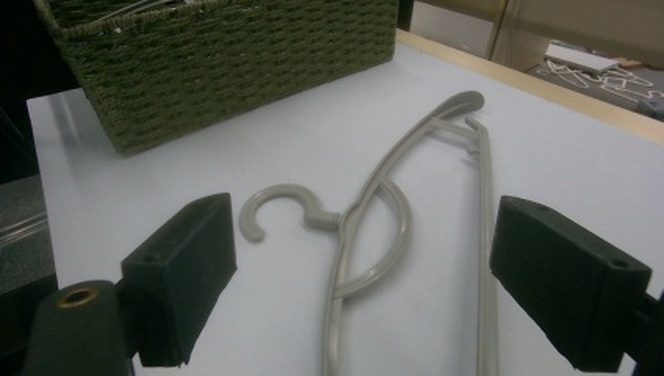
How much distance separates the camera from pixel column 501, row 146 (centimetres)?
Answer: 33.7 cm.
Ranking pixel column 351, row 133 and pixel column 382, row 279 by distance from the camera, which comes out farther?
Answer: Pixel column 351, row 133.
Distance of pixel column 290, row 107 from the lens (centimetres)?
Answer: 40.0 cm.
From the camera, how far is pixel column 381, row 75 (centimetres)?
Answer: 45.9 cm.
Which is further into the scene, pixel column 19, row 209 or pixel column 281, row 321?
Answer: Pixel column 19, row 209.
